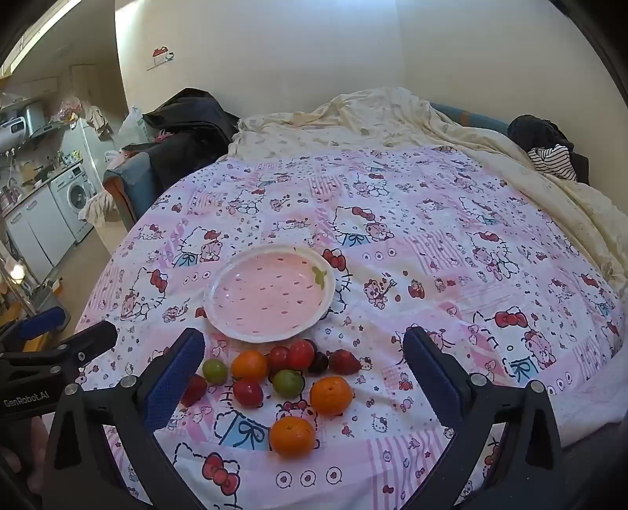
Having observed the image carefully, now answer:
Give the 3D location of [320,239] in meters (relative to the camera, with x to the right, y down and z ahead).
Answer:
(0.029, -0.038, 0.426)

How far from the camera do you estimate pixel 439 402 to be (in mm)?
68

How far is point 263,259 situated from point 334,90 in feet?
4.933

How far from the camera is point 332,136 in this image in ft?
3.614

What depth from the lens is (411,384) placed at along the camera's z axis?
221 millimetres

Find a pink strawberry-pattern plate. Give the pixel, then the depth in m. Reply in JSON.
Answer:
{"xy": [220, 314], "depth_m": 0.333}

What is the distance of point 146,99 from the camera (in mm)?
1154

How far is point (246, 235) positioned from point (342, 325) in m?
0.281

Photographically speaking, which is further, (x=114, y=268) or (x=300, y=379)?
(x=114, y=268)

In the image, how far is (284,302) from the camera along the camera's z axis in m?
0.360

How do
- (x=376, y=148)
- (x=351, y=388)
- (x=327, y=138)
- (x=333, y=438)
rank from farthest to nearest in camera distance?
(x=327, y=138) > (x=376, y=148) > (x=351, y=388) > (x=333, y=438)

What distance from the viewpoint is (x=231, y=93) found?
129.1cm

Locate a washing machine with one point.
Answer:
[74,195]

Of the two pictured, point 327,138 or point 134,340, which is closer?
point 134,340

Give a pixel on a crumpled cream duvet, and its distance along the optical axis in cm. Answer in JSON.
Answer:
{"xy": [373, 117], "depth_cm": 121.4}

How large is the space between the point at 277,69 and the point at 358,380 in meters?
1.732

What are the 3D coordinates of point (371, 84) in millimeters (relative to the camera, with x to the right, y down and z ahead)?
(472, -1227, 1311)

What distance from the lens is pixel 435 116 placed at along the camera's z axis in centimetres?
102.9

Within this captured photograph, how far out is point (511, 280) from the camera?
29.1cm

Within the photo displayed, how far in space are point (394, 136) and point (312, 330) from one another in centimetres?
111.4
